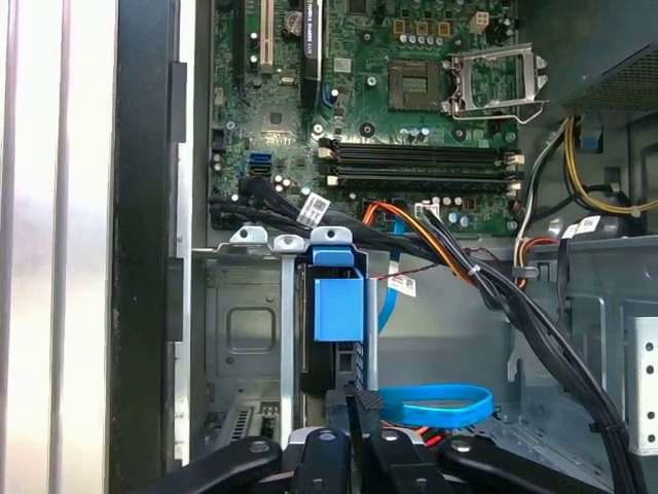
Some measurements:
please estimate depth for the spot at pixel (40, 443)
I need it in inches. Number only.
11.9
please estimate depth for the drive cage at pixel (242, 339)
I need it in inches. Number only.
12.6
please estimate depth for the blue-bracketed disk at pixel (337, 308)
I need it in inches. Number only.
6.7
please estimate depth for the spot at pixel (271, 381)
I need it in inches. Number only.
12.6
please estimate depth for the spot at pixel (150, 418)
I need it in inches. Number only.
5.8
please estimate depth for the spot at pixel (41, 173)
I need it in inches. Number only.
12.3
